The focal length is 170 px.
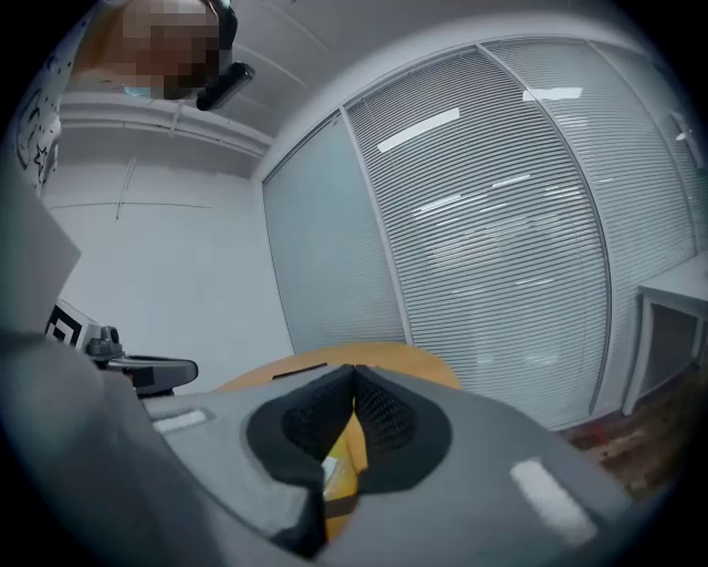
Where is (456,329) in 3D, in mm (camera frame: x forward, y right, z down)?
(747, 500, 228)

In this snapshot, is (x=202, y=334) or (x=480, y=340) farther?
(x=202, y=334)

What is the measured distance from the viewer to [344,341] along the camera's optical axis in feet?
3.745

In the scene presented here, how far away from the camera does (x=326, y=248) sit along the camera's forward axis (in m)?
1.139

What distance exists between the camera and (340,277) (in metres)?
1.100

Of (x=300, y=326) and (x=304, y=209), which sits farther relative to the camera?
(x=300, y=326)

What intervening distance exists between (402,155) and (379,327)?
1.003m

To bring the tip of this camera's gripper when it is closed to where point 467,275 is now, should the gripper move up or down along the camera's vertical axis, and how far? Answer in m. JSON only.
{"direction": "up", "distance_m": 0.093}

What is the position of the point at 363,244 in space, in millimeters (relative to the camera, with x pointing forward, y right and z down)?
(986, 46, -236)

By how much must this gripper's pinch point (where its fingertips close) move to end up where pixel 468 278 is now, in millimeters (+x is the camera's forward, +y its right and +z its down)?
(594, 535, -77)

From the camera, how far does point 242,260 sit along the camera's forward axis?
1.395m

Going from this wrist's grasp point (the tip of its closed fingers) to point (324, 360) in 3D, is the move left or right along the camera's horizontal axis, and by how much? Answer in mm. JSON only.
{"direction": "left", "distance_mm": 154}

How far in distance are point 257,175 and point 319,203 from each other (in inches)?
46.19

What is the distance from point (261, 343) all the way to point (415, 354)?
1.296 meters

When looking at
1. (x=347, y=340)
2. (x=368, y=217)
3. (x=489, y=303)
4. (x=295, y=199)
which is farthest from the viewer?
(x=295, y=199)

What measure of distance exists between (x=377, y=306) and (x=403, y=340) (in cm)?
24.6

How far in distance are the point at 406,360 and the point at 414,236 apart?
1.941 feet

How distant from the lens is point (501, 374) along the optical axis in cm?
62.5

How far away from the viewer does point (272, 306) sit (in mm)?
1492

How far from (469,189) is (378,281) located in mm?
672

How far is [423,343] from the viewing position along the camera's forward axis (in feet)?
2.763

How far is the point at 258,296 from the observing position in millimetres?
1421

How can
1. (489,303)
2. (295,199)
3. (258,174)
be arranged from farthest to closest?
(258,174), (295,199), (489,303)

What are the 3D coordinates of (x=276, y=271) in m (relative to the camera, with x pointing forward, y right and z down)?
(1.506, -0.759, -0.112)

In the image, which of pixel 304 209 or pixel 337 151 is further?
pixel 304 209

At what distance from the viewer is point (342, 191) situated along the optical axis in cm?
102.4

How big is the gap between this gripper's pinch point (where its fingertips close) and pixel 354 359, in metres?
0.718
